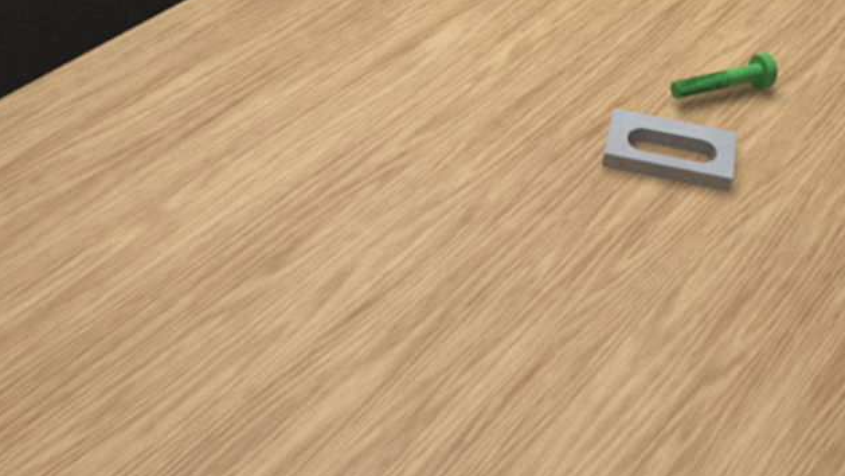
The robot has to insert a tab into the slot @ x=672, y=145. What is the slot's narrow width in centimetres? 2.1 cm.
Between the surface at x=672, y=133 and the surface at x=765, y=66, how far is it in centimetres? 9.0 cm.
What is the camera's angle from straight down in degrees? 41°.
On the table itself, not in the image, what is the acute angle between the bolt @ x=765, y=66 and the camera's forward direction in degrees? 72°.
